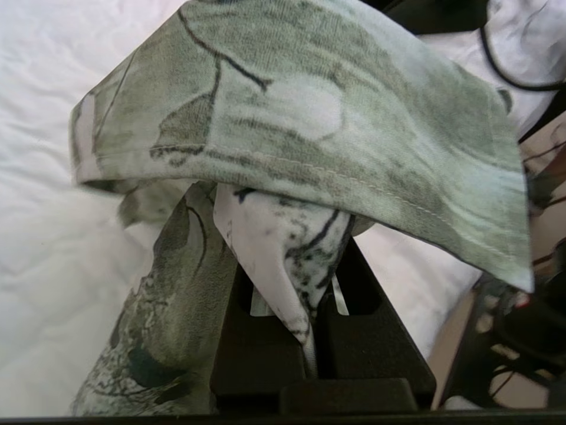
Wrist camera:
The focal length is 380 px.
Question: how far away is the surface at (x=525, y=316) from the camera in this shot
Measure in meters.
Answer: about 0.504 meters

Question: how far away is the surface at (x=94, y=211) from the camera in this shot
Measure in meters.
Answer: about 0.424 meters

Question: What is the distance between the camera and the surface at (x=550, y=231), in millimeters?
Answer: about 1687 millimeters

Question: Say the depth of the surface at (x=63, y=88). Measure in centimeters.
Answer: about 49.8 centimeters

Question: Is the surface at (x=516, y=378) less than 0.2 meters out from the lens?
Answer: no

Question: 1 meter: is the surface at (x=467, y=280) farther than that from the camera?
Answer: no

